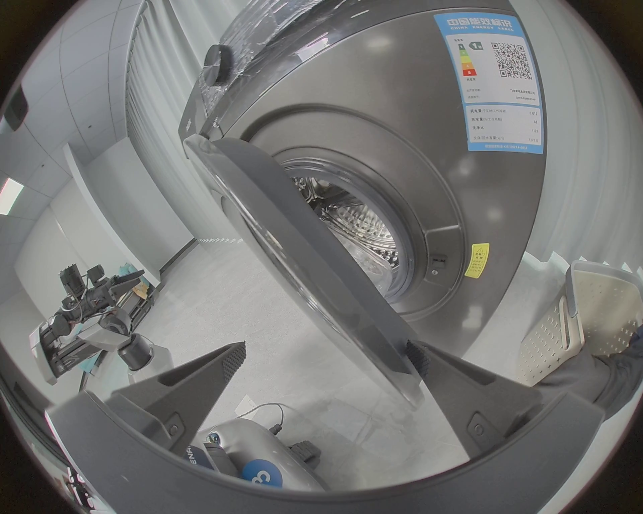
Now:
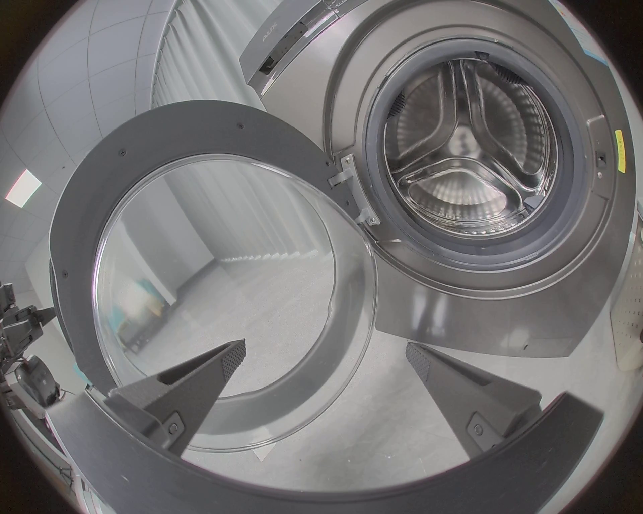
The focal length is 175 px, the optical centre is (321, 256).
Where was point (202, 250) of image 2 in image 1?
[182, 230]
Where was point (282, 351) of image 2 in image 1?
[246, 329]
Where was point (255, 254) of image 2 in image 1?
[231, 237]
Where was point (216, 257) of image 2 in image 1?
[196, 237]
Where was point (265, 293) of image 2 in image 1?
[237, 278]
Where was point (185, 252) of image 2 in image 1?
[165, 234]
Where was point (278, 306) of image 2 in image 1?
[246, 291]
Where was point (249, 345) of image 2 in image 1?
[224, 324]
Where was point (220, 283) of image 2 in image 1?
[200, 265]
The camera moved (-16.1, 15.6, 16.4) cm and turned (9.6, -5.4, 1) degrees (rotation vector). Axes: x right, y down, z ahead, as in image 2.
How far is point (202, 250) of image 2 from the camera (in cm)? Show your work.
In image 1: (182, 230)
Lens distortion: too large to triangulate
Estimated depth ≈ 280.2 cm
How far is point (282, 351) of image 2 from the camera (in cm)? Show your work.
In image 1: (246, 329)
Lens distortion: too large to triangulate
Estimated depth ≈ 68.2 cm
